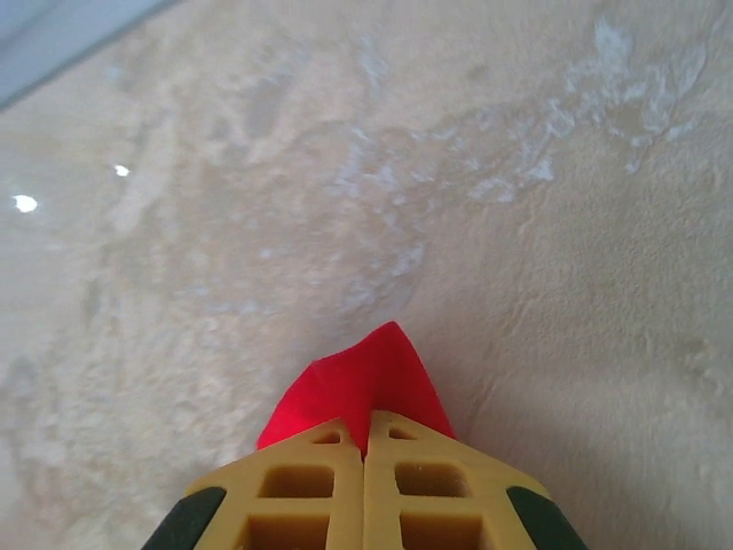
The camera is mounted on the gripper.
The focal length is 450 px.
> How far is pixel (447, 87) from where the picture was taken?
It's about 10.8 centimeters away.
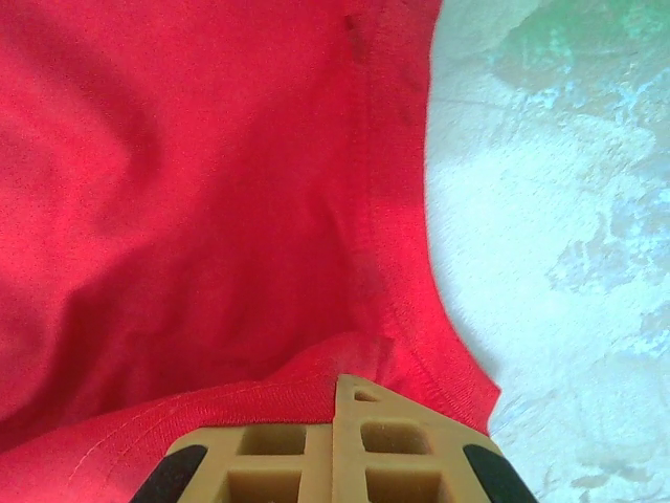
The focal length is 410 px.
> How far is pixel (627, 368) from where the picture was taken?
It's about 18.2 centimeters away.
